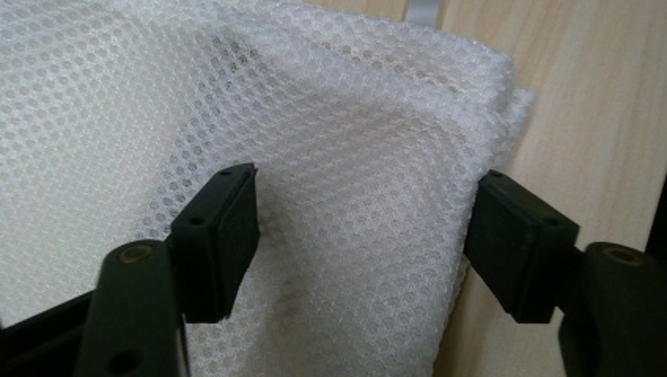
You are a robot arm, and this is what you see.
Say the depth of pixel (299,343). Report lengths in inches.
approx. 3.9 in
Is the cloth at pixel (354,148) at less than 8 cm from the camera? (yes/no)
no
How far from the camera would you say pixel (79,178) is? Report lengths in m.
approx. 0.119 m
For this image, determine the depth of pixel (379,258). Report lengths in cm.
approx. 9.6 cm
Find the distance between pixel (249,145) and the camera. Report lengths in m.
approx. 0.107 m
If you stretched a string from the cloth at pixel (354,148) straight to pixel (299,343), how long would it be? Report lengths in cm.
approx. 5.9 cm
